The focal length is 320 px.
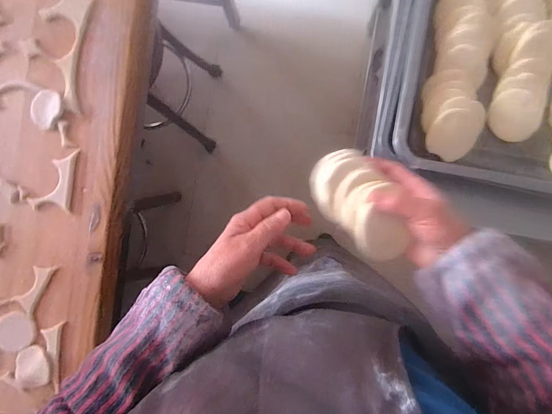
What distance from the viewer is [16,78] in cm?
57.0

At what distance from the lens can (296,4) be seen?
4.880 ft

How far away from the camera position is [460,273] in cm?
30.1

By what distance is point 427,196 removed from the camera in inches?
13.68

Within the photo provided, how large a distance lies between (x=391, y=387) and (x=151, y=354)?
21.9 cm

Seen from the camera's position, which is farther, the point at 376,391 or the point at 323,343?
the point at 323,343

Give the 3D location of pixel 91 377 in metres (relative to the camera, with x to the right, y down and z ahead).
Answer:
(-0.177, 0.164, 0.317)

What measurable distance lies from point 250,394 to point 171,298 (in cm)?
12.3

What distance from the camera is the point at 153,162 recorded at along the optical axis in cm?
128.1

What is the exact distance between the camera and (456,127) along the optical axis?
0.429 meters

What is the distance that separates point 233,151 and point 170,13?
0.595 meters

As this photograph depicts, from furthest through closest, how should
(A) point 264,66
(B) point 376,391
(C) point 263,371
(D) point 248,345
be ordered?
1. (A) point 264,66
2. (D) point 248,345
3. (C) point 263,371
4. (B) point 376,391

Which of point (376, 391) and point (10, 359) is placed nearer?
point (376, 391)

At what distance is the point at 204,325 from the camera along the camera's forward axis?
1.046 ft

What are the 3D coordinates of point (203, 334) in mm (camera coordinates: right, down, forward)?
(-70, 124, 319)

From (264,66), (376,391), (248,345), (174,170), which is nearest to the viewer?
(376,391)

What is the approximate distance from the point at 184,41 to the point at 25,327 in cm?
119.7

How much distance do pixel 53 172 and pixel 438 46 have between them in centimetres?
63.7

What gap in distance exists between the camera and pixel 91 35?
22.01 inches

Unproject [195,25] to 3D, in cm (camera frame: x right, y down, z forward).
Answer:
(-32.7, -74.5, 134.4)

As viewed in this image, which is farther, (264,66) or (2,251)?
(264,66)

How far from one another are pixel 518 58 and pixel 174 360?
56.6 cm

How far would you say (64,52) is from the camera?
1.844 ft
